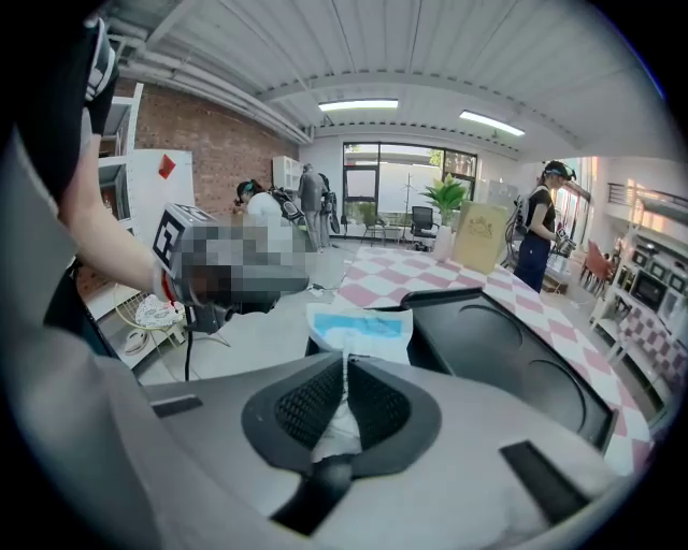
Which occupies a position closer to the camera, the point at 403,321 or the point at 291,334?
the point at 403,321

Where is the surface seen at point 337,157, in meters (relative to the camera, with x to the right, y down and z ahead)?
(-0.154, -2.858, 3.615)

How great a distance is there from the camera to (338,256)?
3.285 m

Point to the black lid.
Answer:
(505, 366)

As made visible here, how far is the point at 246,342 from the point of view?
1.260m

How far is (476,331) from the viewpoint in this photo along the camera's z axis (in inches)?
5.58

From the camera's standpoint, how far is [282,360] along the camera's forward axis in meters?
1.148

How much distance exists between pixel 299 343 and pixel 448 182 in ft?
4.886

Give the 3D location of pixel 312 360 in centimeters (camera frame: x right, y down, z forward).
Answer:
(-1.9, 5.5, 9.0)

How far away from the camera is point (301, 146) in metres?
3.590

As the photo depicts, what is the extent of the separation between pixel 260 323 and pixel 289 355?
20.04 inches

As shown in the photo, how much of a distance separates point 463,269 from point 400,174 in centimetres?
395.5

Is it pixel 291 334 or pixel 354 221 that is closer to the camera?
pixel 291 334

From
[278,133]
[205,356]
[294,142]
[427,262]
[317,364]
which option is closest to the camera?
[317,364]

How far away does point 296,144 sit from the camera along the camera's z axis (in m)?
3.469

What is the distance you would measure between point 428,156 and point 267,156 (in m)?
3.663

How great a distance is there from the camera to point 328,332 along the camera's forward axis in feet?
0.377

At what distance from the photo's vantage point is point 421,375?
2.71 inches
